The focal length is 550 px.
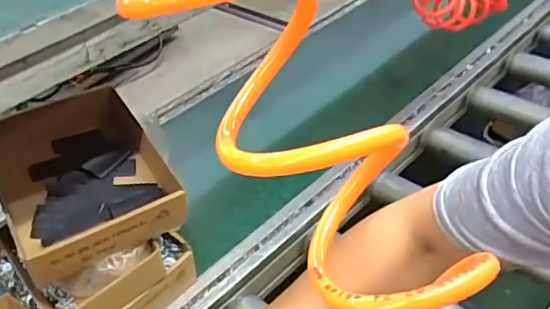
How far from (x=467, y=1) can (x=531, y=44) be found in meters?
0.388

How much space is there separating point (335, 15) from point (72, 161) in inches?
30.48

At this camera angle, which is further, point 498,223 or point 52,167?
point 52,167

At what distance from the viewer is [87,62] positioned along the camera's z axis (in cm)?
44.2

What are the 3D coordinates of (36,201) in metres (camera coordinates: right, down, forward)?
(-0.274, 0.054, 0.612)

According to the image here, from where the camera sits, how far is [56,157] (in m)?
0.667

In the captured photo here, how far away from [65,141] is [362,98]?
57.6cm

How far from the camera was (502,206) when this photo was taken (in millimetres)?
367

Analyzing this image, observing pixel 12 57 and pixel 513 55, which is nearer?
pixel 12 57

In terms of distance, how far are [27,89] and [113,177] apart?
0.252 meters

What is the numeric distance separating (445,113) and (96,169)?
609 mm

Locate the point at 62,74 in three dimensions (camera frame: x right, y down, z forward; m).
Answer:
(-0.172, -0.065, 0.429)

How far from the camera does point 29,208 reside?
23.70 inches

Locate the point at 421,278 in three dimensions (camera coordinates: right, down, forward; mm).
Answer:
(114, 97, 447)

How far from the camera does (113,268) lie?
576mm

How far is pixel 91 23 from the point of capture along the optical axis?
416 mm

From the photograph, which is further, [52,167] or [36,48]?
[52,167]

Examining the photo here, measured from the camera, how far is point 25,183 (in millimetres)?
629

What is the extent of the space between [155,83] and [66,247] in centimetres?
63.2

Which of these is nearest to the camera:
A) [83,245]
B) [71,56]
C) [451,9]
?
[71,56]

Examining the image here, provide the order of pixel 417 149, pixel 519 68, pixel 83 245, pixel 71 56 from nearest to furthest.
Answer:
pixel 71 56, pixel 83 245, pixel 417 149, pixel 519 68

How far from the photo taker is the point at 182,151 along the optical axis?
93.0 centimetres

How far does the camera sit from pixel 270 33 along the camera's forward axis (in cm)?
121.3
